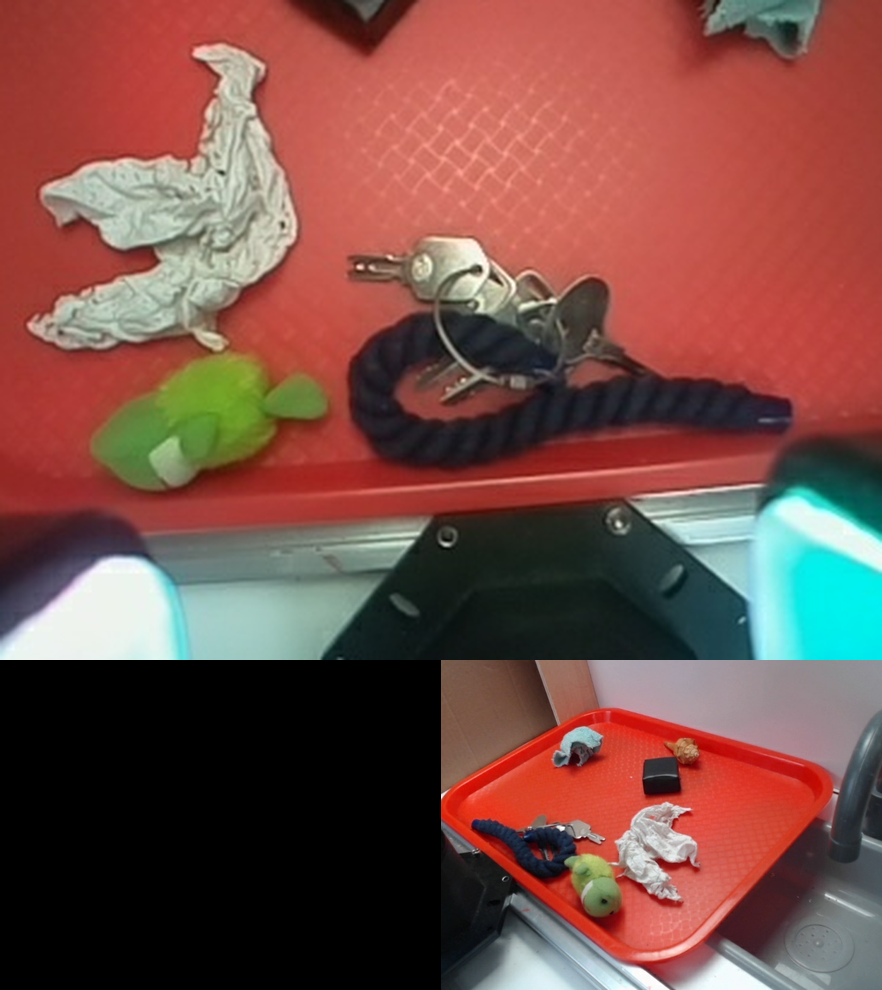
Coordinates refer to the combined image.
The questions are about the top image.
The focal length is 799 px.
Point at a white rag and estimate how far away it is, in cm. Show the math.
Position in the image: (174, 224)
Edge pixels: (42, 198), (289, 198)
Apparent size = 289 − 42 = 247 px
Physical size ≈ 9.0 cm
Depth = focal length × physical size ÷ apparent size = 799 × 9.0 ÷ 247 = 29.1 cm
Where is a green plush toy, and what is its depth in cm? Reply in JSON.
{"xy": [194, 418], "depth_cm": 26.8}
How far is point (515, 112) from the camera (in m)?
0.298
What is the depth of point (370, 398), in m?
0.280
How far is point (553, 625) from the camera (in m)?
0.226
